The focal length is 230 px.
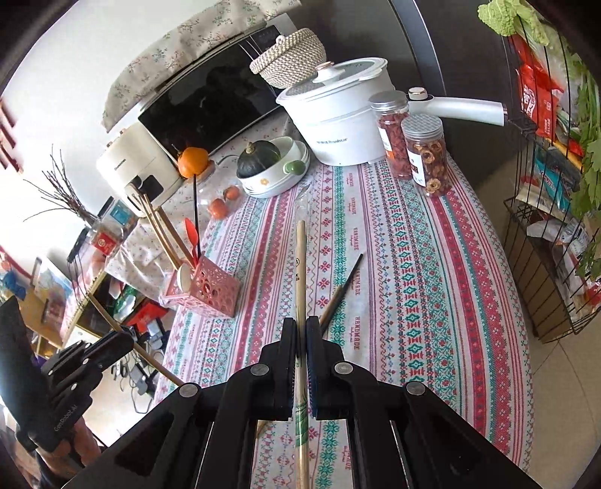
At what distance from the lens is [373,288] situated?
28.2 centimetres

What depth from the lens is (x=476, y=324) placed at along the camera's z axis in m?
0.19

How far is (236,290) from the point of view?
1.277 ft

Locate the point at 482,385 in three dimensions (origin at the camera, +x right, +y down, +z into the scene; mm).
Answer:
(179, 119, 152)

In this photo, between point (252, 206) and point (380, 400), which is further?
point (252, 206)

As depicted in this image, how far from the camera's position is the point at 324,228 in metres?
0.38

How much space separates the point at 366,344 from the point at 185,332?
0.34 meters

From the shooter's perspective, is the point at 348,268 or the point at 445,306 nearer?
the point at 445,306

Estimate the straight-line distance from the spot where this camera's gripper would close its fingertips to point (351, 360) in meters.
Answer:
0.15

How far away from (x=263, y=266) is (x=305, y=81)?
394mm

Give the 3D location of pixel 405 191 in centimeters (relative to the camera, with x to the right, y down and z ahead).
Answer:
(16.8, -12.0, 33.9)

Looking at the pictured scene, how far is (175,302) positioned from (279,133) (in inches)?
22.33

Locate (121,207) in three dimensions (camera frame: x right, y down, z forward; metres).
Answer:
(-0.650, -0.204, 0.625)

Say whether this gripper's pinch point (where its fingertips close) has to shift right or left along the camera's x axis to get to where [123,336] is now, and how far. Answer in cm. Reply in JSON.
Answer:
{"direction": "left", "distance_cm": 14.8}

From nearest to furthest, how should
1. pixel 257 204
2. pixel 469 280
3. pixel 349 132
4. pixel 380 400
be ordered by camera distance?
1. pixel 380 400
2. pixel 469 280
3. pixel 349 132
4. pixel 257 204

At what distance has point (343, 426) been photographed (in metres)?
0.20

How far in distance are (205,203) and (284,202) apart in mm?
212

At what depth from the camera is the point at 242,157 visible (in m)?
0.46

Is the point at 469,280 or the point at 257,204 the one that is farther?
the point at 257,204

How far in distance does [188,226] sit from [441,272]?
0.33 meters

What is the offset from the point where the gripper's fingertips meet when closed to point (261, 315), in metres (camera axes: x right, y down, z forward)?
(-0.063, 0.040, 0.214)

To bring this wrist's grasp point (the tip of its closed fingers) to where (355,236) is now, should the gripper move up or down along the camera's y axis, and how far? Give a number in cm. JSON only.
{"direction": "up", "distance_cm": 7.9}

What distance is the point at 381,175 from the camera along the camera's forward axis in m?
0.38

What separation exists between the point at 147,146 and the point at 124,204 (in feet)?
0.78

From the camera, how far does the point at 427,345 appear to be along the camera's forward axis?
0.697 ft

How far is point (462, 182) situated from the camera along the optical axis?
0.29 m

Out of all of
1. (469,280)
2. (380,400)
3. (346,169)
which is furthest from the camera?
(346,169)
